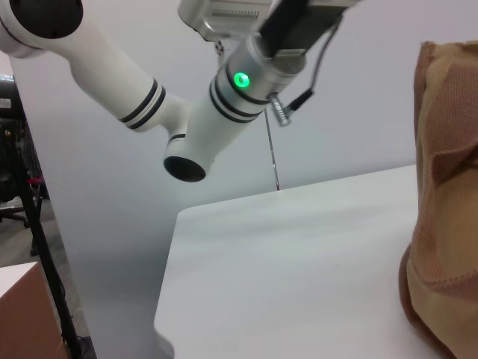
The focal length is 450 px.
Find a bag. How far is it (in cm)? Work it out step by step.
Position in the image: (445, 209)
Edge pixels: (438, 44), (438, 339)
Apparent span = 339 - 44 = 295 px
True span ≈ 24.3 cm
Distance = focal length × true span / apparent span = 450 × 24.3 / 295 = 37.1 cm
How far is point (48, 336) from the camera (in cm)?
141.4
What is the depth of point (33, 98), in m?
0.778
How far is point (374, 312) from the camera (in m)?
0.436
